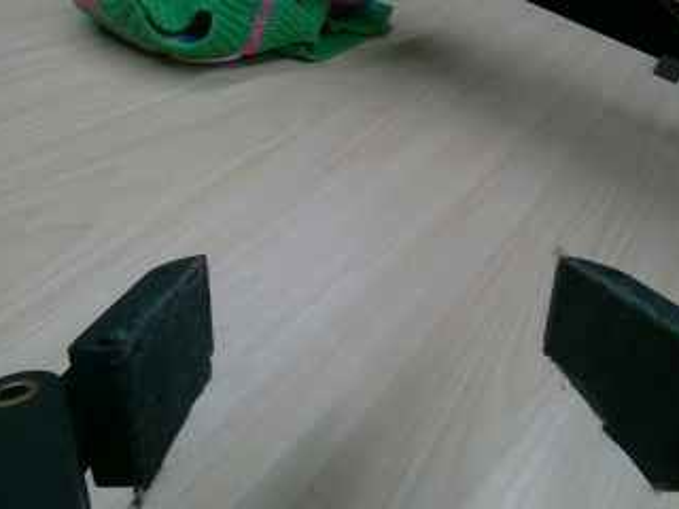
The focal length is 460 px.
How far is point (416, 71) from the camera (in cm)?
31.3
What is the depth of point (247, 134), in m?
0.238
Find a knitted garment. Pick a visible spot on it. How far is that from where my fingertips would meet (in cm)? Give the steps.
Where the fingertips would meet: pixel (378, 285), depth ~ 11.4 cm
Knitted garment: pixel (200, 30), depth ~ 25.2 cm
Ahead = object depth - fingertip depth = 25.2 - 11.4 = 13.8 cm
Right of the fingertips ~ -8.6 cm
Down from the fingertips ~ -13.1 cm
Total distance = sqrt(ahead**2 + right**2 + down**2) = sqrt(13.8**2 + (-8.6)**2 + (-13.1)**2) = 20.9 cm
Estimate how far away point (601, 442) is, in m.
0.162
